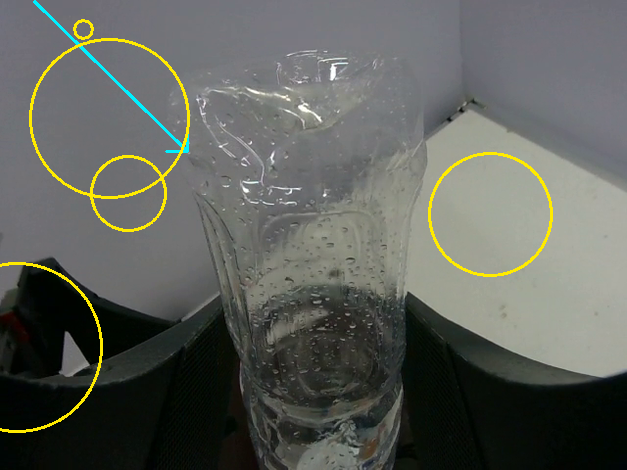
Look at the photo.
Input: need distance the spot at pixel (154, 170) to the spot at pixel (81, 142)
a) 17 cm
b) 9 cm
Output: b) 9 cm
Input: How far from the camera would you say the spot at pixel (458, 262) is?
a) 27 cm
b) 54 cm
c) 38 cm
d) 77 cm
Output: b) 54 cm
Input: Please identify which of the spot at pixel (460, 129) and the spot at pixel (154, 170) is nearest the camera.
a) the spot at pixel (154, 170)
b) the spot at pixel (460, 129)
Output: a) the spot at pixel (154, 170)
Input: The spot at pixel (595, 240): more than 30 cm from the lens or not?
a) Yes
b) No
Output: a) Yes
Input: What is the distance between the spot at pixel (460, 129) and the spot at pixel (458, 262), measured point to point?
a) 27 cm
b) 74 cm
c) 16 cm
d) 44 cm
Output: a) 27 cm
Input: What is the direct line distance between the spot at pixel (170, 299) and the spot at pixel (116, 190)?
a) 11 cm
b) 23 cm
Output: b) 23 cm
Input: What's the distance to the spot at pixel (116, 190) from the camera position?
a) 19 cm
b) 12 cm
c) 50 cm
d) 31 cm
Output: c) 50 cm
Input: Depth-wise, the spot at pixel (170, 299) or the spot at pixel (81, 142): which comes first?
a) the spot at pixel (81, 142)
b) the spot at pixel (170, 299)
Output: a) the spot at pixel (81, 142)
